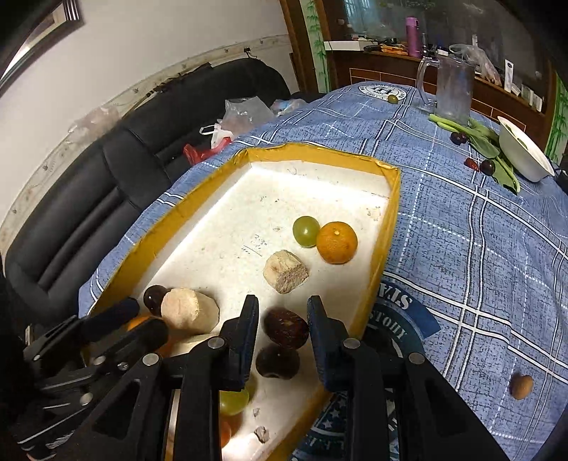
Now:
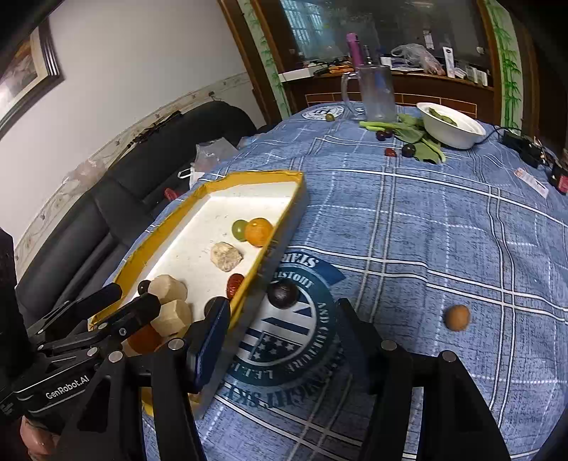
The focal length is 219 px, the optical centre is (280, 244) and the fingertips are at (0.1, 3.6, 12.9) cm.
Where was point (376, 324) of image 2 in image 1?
[462, 391]
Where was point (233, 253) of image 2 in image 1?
[299, 270]
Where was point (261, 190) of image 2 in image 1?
[329, 174]
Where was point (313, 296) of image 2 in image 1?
[405, 352]
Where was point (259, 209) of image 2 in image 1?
[326, 199]
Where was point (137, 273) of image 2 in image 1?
[143, 268]
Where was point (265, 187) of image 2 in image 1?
[337, 171]
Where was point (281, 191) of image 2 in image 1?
[359, 182]
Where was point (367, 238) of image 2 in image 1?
[464, 279]
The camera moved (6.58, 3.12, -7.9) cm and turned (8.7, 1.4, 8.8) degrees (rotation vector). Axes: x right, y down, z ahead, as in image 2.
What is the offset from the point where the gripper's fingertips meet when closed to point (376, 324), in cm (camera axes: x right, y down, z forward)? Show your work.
Same point in image 1: (462, 391)
Lens distortion: too large to triangulate
Estimated depth ~ 15.2 cm
Right of the camera ~ 7.6 cm
Down from the camera ~ 6.3 cm
From the fingertips = (right, down, depth) - fingertips = (7.6, 6.3, 15.2) - (0.1, 3.6, 12.9) = (7.5, 2.7, 2.3) cm
If I closed now, would that point be between the fingertips? no
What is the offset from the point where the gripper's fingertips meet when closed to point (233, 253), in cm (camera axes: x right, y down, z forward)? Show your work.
Same point in image 1: (299, 270)
Lens distortion: small
With the camera's turn undone = (299, 270) rotated by (-8.7, -1.4, -8.8) degrees = (301, 301)
Parallax in x = 301 - 233 = 68 px
Pixels from centre = 301 - 280 = 21 px
Depth = (focal length * move right - pixels from centre * move ahead) / parallax = (219 * 6.58 - 21 * (-7.9)) / 68 = (1441.02 - (-165.9)) / 68 = 1606.92 / 68 = 23.6 cm
Right of the camera = (x - centre x) * depth / focal length = (233 - 280) * 23.6 / 219 = -5.1 cm
Down from the camera = (y - centre y) * depth / focal length = (253 - 244) * 23.6 / 219 = 1.0 cm
From the fingertips = (right, down, depth) - fingertips = (-5.1, 1.0, 23.6) - (0.1, 3.6, 12.9) = (-5.2, -2.6, 10.7) cm
If I closed now, would that point be between the fingertips? no
